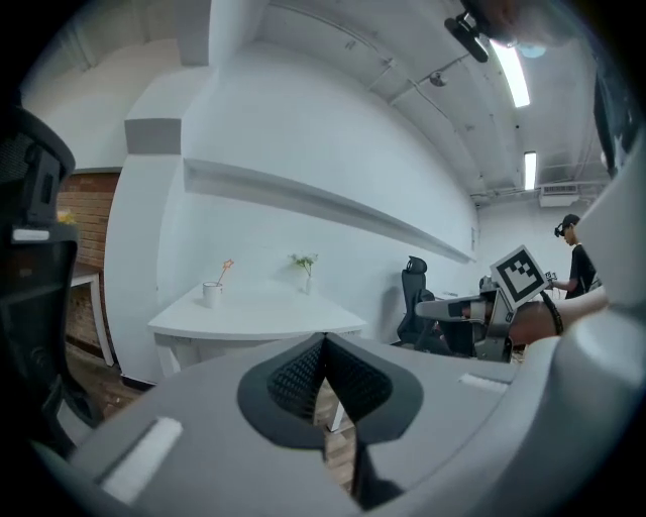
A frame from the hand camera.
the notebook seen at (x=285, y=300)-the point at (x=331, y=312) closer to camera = Not in this picture.
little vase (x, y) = (x=308, y=287)
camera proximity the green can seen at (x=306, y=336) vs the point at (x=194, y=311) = Green can not visible.
